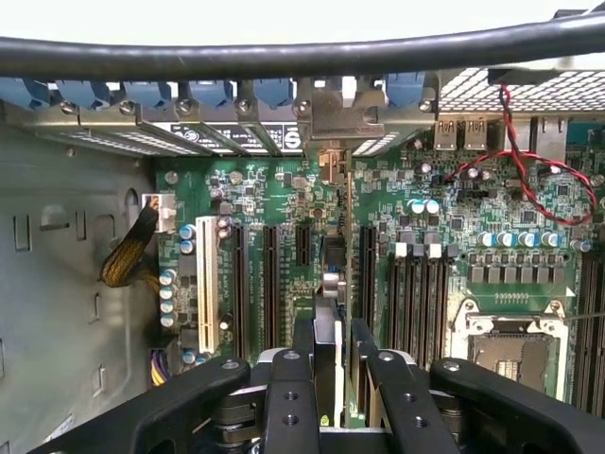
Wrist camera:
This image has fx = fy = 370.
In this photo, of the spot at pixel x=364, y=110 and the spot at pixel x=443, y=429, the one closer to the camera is the spot at pixel x=443, y=429.
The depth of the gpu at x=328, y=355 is 128 millimeters.
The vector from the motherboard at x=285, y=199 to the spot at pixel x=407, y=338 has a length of 121 millimeters.
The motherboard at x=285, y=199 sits 239 millimeters from the camera.
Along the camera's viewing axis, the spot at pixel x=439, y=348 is 241 millimeters out.
